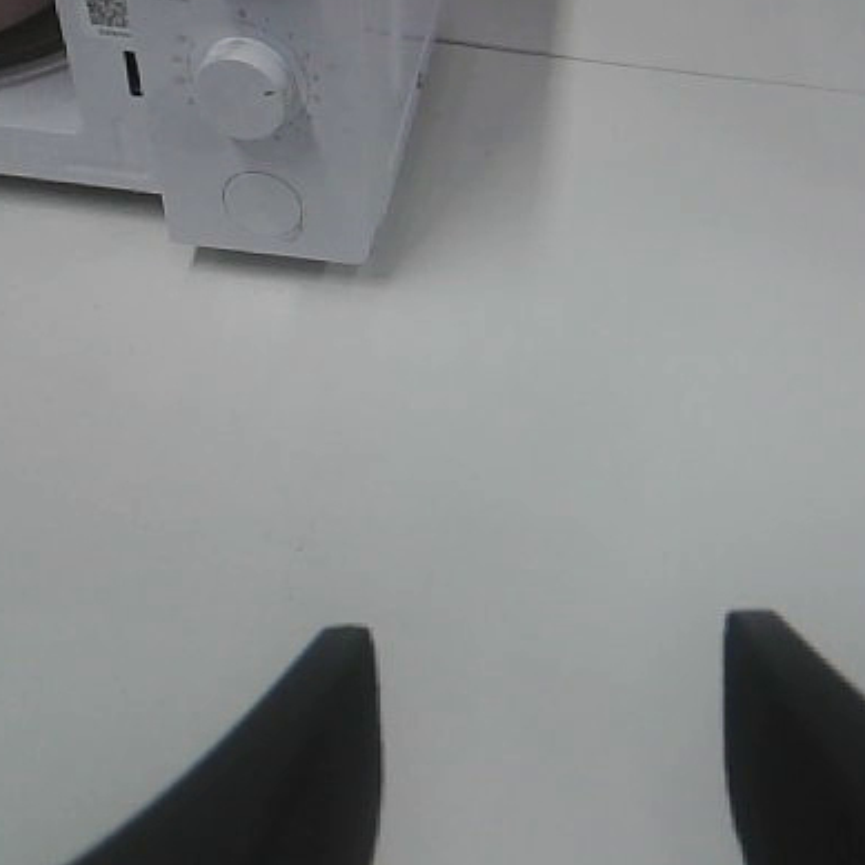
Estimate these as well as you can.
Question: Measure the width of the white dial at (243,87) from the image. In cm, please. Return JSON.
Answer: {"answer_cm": 3.8}

